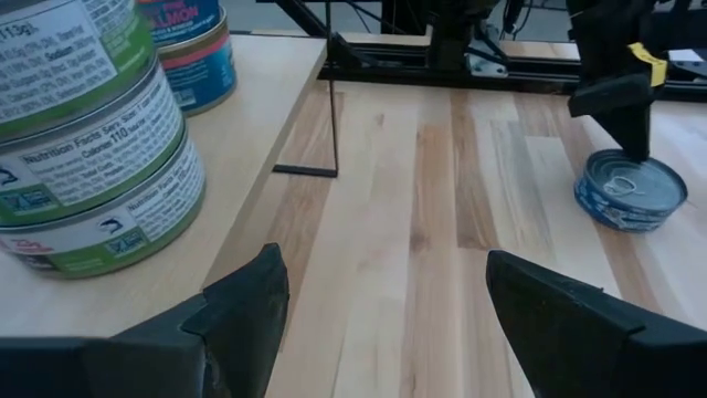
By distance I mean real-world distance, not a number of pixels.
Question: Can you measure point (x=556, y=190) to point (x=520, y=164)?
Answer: About 4.9 cm

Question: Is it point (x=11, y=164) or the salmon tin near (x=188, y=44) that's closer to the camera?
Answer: Point (x=11, y=164)

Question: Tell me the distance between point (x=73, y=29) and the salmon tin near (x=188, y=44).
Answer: About 10.5 cm

